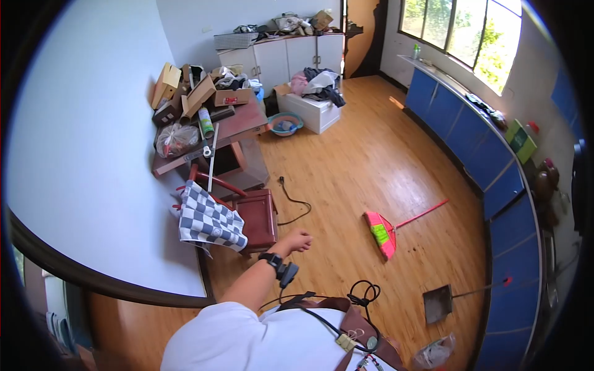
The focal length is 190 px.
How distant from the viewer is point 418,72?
4.906 ft

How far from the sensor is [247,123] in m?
0.99

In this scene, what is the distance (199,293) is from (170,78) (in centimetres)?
144.5

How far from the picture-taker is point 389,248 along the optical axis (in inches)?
46.41

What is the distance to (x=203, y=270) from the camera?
1.12 metres

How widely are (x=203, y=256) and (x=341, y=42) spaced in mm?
2745

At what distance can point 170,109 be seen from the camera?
0.96 m

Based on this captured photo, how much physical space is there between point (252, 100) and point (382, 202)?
124.3cm

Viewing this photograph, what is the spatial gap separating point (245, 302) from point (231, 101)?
3.697ft

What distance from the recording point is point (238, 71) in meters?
1.62

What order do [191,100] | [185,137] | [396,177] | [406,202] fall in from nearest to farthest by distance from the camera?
1. [185,137]
2. [191,100]
3. [406,202]
4. [396,177]

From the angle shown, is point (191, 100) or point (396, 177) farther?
point (396, 177)

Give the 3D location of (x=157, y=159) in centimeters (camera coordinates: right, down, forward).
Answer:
(-87.4, -17.0, 93.8)

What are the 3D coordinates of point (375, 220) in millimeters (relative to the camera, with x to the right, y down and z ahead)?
(578, 249, 1312)

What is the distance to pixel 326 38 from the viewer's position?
5.515 feet

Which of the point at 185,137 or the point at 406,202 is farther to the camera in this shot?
the point at 406,202

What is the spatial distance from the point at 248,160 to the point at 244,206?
1.695 feet

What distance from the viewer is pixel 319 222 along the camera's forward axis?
4.562ft

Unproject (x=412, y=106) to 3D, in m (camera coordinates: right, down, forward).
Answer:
(1.349, -0.945, 1.779)

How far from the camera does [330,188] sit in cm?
153.1

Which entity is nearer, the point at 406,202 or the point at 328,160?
the point at 406,202

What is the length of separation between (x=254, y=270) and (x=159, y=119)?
1.28m

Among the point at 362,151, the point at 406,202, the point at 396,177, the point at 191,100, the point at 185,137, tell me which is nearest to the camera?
the point at 185,137
